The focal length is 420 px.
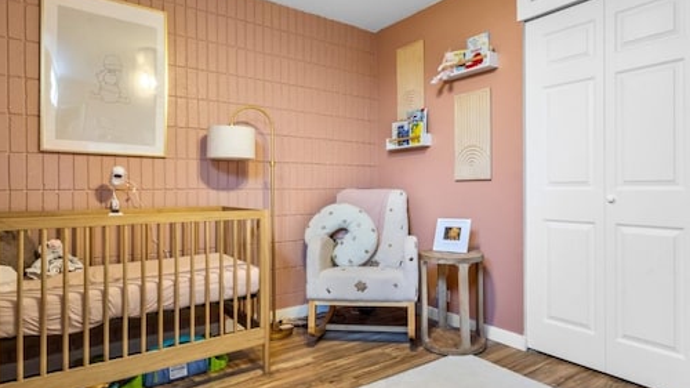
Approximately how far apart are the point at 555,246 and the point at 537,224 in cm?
16

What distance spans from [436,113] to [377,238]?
101 centimetres

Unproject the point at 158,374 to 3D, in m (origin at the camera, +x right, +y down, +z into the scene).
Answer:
(-0.92, 0.89, 2.17)

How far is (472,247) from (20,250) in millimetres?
2369

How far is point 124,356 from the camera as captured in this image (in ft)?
6.46

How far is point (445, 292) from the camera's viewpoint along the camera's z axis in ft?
9.53

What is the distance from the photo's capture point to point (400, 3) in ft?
10.1

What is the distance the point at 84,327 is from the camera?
6.22ft

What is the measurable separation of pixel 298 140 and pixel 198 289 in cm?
146

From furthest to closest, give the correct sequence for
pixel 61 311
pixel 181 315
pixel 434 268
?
pixel 434 268, pixel 181 315, pixel 61 311

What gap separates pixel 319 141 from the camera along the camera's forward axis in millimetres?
3386

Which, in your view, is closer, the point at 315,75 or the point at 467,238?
the point at 467,238

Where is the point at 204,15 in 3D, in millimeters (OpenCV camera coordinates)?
(-925, -1186, 2865)

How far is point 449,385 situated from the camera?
2038 mm

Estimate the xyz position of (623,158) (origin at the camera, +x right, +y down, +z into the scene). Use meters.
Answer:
(1.37, -0.18, 1.99)

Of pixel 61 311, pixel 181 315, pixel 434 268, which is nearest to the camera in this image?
pixel 61 311

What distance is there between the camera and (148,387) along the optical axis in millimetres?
2135

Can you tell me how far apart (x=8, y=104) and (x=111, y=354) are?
1.40 metres

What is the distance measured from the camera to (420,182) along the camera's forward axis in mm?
3233

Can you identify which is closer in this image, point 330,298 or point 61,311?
point 61,311

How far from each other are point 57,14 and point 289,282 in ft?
7.15

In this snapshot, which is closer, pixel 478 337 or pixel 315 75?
pixel 478 337

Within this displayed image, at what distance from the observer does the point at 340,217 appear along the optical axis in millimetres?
3019
